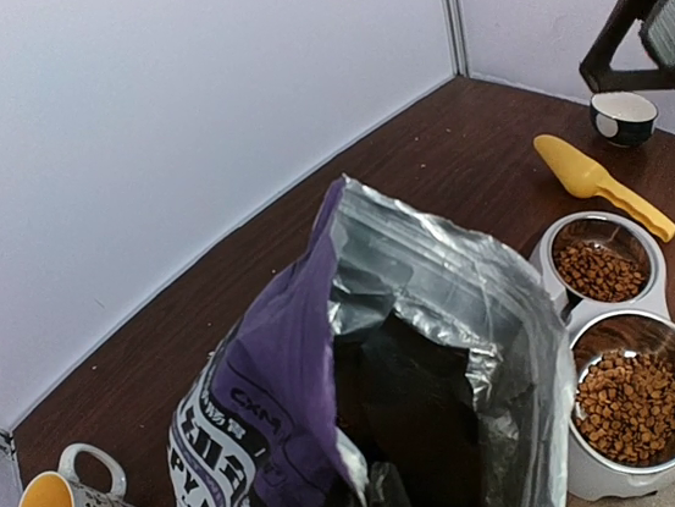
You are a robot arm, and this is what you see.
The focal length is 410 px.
Along the camera's viewing axis, the spot at pixel 223,313 is 522 mm out.
A straight line from the spot at pixel 204,27 to the spot at pixel 491,60 would be 620 mm long.
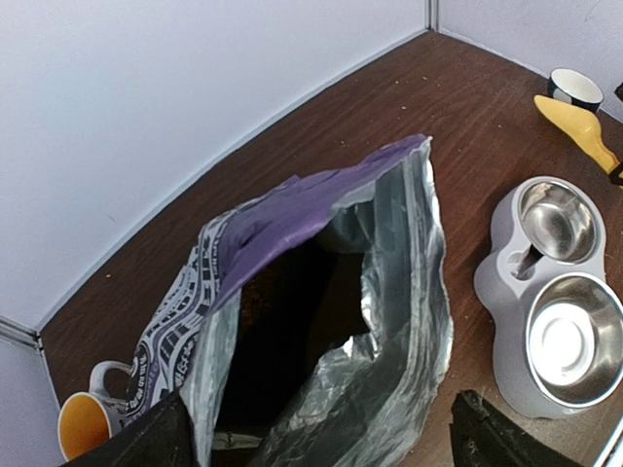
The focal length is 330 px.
Along the camera's viewing axis, the spot at pixel 476,179 is 434 mm out.
A straight line from the spot at pixel 59,72 to the spot at pixel 271,157 would be 359 mm long.
